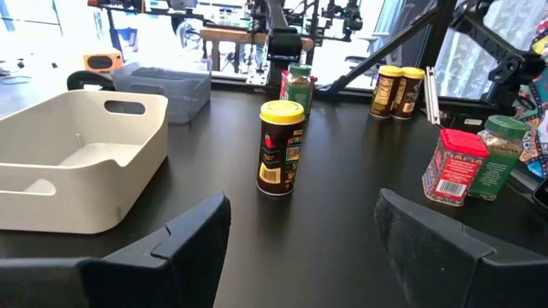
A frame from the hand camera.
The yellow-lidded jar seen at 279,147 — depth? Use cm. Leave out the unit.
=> 32.6
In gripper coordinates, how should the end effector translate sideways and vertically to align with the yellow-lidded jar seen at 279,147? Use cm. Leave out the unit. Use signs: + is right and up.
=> [-0.8, -4.6]
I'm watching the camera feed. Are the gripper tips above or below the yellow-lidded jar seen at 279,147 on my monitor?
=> below
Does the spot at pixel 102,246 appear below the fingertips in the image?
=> yes
